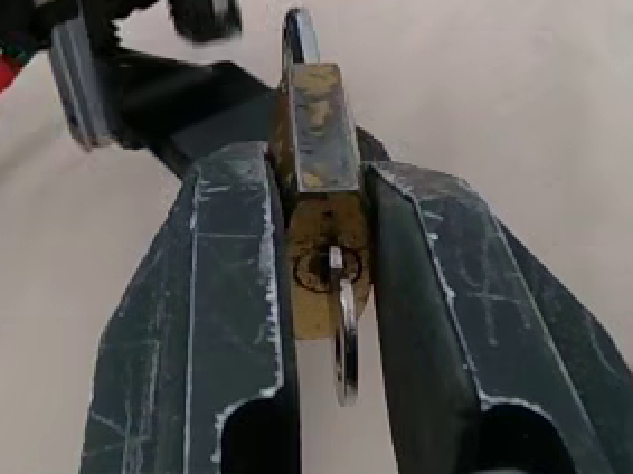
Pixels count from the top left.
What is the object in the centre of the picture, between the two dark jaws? It is a worn, brass-coloured padlock.
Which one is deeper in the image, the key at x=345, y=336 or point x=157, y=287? the key at x=345, y=336
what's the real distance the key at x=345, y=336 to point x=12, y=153 9.7 inches
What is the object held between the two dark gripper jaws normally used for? Securing things against unauthorised opening
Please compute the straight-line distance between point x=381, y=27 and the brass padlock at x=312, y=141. 7.1 inches
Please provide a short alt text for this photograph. Two scratched, dark gripper jaws hold a worn metal item above a pale surface.
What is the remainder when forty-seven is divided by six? The remainder is five.
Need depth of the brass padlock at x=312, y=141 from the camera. 3.9 inches
